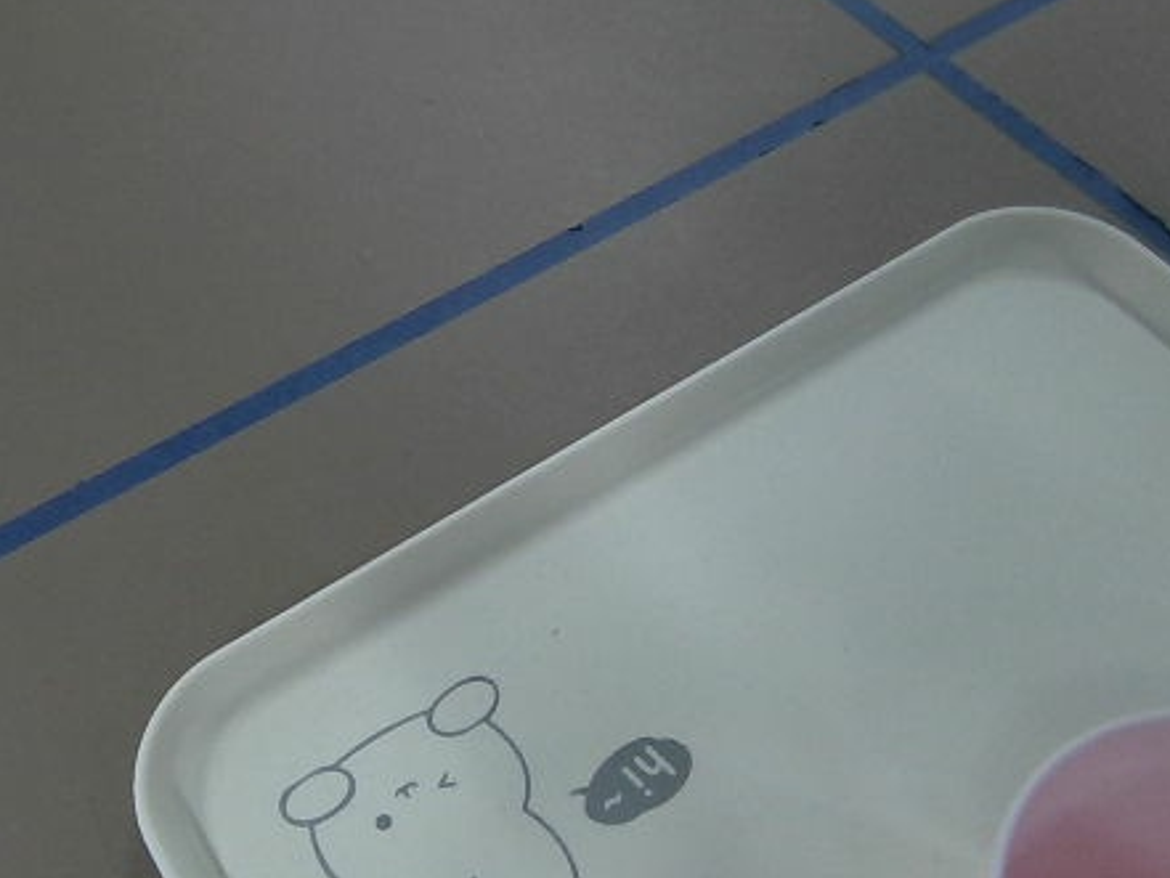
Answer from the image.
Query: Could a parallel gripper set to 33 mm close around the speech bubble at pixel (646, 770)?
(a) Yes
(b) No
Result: (a) Yes
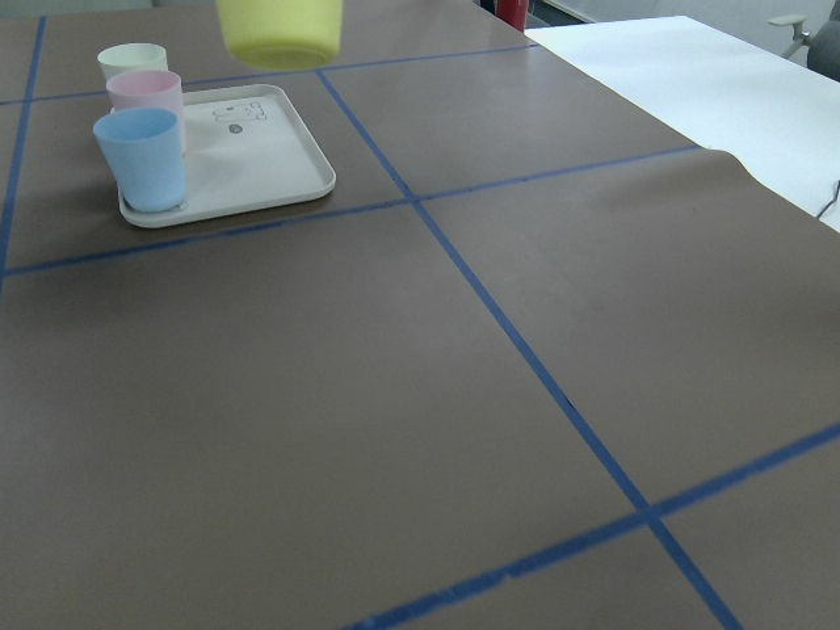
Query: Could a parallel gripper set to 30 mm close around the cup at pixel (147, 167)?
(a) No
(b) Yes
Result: (a) No
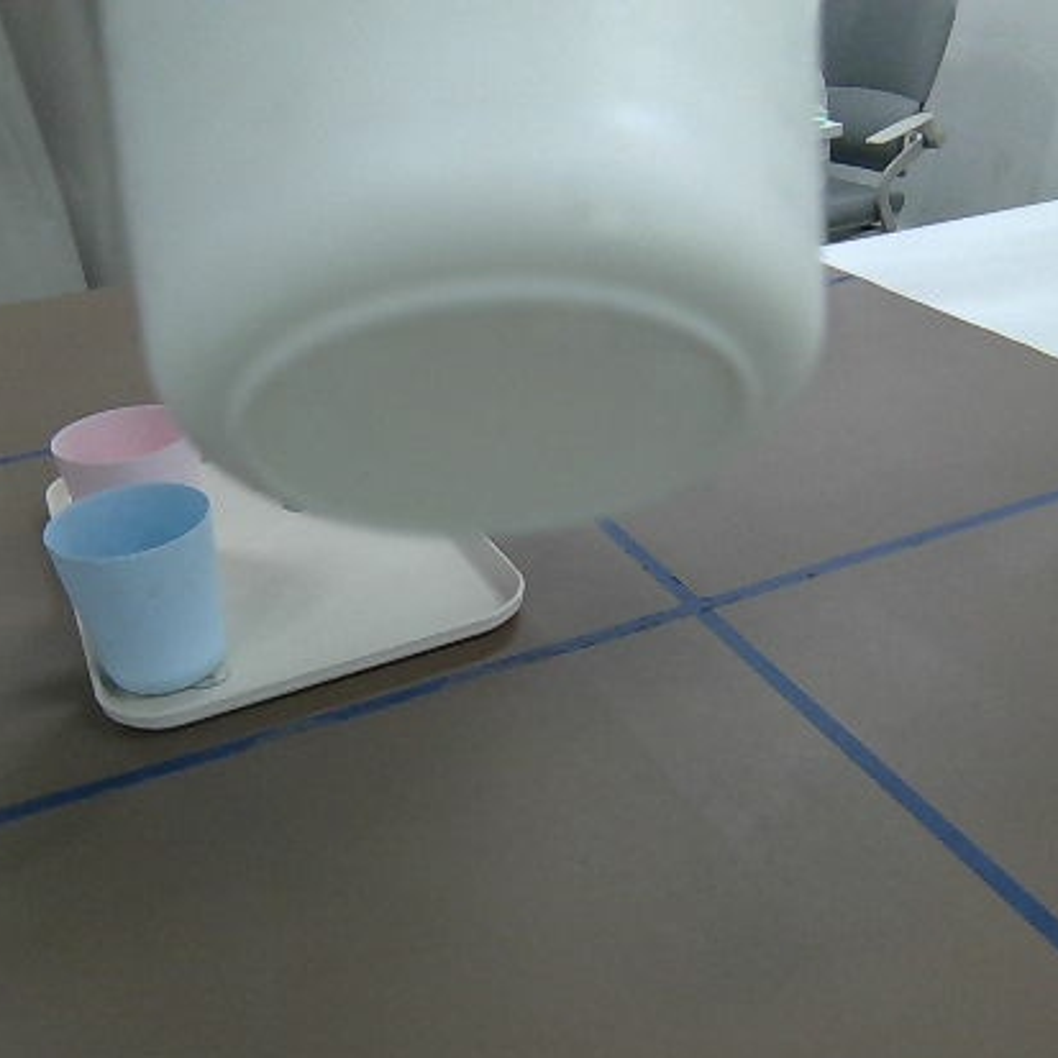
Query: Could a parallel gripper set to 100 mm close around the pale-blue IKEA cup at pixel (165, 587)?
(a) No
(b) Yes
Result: (b) Yes
